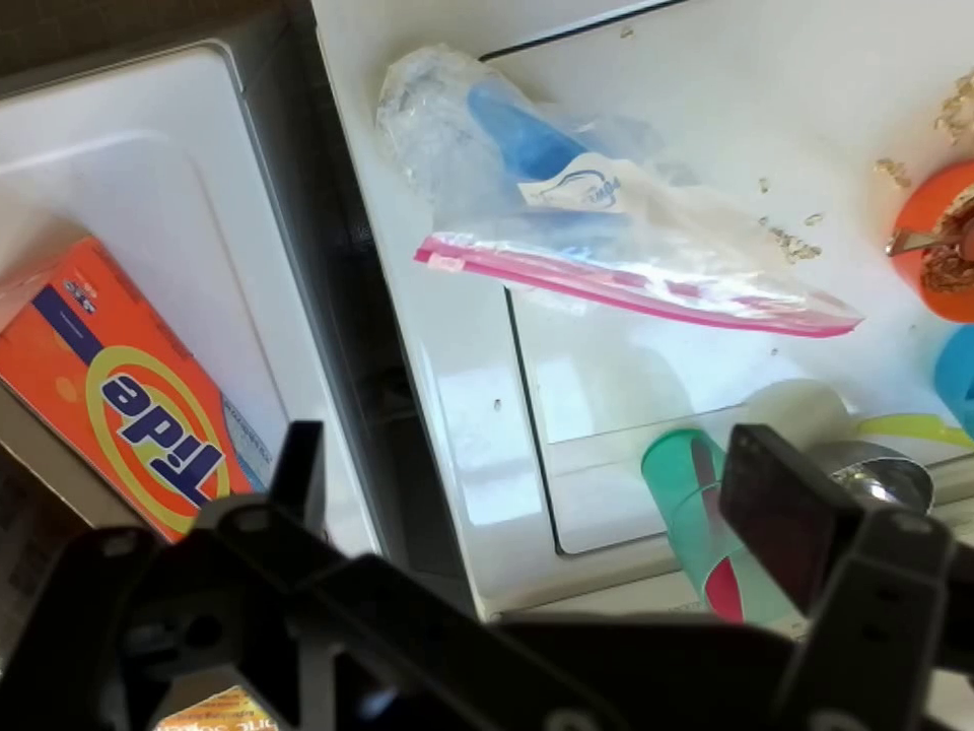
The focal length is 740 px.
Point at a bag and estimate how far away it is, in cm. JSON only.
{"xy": [576, 216], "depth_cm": 33.8}
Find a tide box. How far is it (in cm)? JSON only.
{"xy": [54, 404], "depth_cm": 37.8}
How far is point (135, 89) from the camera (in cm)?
46.3
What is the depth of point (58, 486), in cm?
36.3
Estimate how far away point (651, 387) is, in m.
0.594
